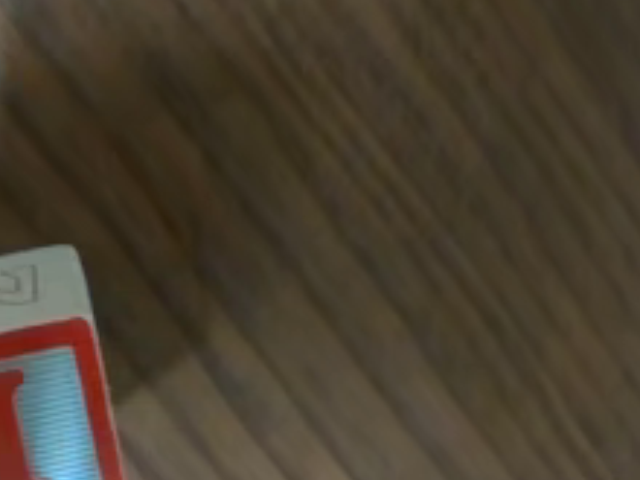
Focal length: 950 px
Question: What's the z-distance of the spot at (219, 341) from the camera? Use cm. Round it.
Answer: Approximately 16 cm

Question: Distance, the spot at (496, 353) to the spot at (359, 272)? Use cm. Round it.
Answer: Approximately 3 cm

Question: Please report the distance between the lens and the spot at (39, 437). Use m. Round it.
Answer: Approximately 0.12 m

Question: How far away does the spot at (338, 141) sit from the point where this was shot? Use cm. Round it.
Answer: Approximately 15 cm

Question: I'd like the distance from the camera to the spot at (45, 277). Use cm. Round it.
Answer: Approximately 13 cm

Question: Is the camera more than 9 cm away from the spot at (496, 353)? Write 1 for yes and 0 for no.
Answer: 1

